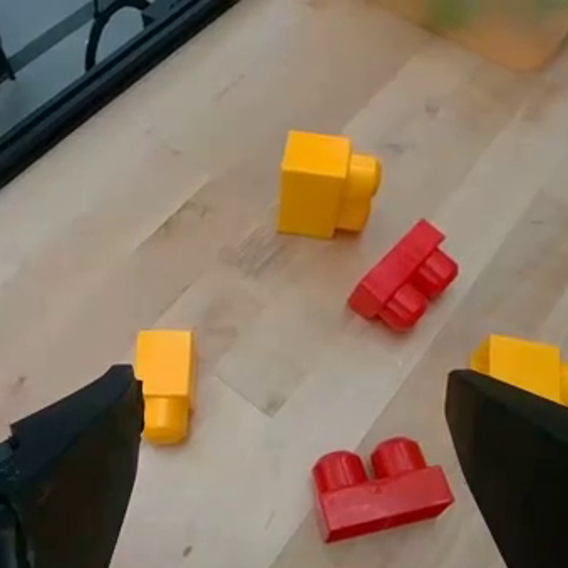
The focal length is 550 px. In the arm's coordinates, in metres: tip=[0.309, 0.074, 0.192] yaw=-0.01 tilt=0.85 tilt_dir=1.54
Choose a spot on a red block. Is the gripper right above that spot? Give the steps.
Red block: at (382, 488)
Where the gripper would land: (252, 526)
Offset right in the image: about 0.063 m
Offset up in the image: about 0.014 m
Image right, in the arm's axes = (cos(yaw), sin(yaw)) = (cos(-0.01), sin(-0.01)) = (1.000, -0.010)
Image up, in the arm's axes = (-sin(yaw), cos(yaw)) = (0.010, 1.000)
Move = offset right * image right + offset up * image up = 0.063 * (1.000, -0.010) + 0.014 * (0.010, 1.000) = (0.063, 0.013) m
New position = tip + move = (0.309, 0.074) + (0.063, 0.013) = (0.372, 0.087) m
Length of the move = sqrt(0.063^2 + 0.013^2) = 0.064 m
Lined up (within 0.02 m)? 0.064 >= 0.02, so no
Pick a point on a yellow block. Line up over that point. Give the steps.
Yellow block: at (161, 384)
Where the gripper would land: (252, 526)
Offset right in the image: about -0.050 m
Offset up in the image: about 0.068 m
Image right, in the arm's axes = (cos(yaw), sin(yaw)) = (cos(-0.01), sin(-0.01)) = (1.000, -0.010)
Image up, in the arm's axes = (-sin(yaw), cos(yaw)) = (0.010, 1.000)
Move = offset right * image right + offset up * image up = -0.050 * (1.000, -0.010) + 0.068 * (0.010, 1.000) = (-0.049, 0.069) m
New position = tip + move = (0.309, 0.074) + (-0.049, 0.069) = (0.260, 0.143) m
Length of the move = sqrt((-0.049)^2 + 0.069^2) = 0.085 m
Lined up before the move (within 0.02 m)? 0.085 >= 0.02, so no
